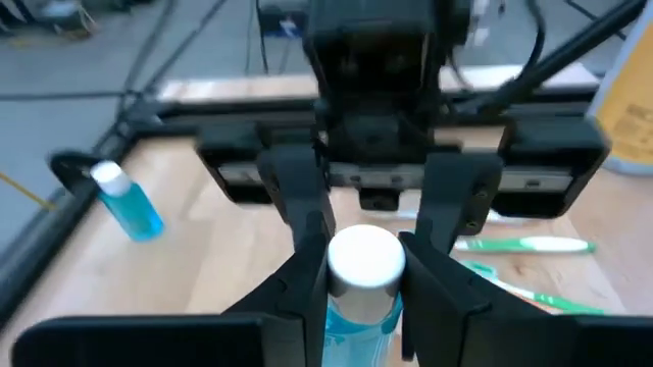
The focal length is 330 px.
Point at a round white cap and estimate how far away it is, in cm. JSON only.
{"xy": [109, 176], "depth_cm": 30.0}
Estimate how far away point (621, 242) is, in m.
0.317
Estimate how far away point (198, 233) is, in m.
0.364
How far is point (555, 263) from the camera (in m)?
0.306
